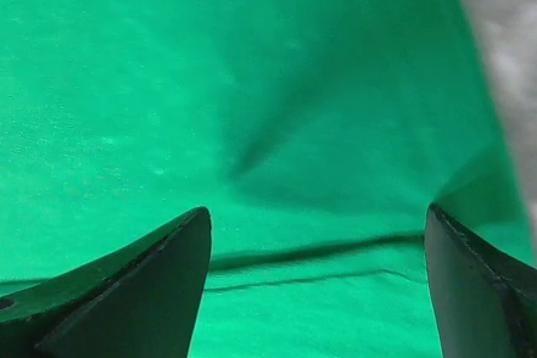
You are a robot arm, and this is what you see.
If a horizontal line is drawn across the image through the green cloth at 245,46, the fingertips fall below it.
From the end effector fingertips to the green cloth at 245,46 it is 0.06 m.
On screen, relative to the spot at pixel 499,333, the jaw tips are higher.
